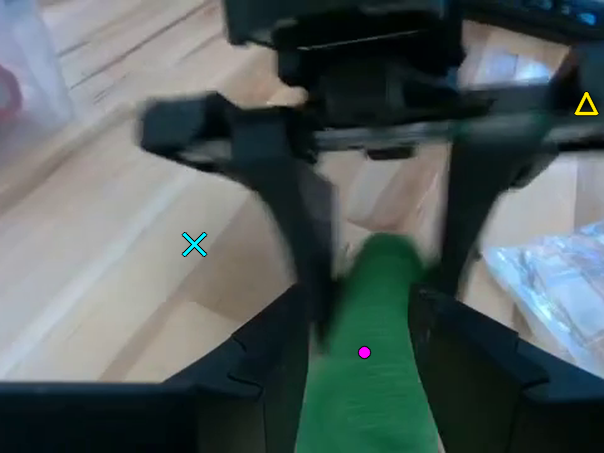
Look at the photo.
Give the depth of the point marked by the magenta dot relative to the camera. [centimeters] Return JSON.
{"estimate_cm": 12.4}
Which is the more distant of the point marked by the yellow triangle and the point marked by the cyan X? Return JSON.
{"estimate": "point marked by the cyan X"}
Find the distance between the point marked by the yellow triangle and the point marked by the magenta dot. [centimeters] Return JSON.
{"estimate_cm": 9.8}
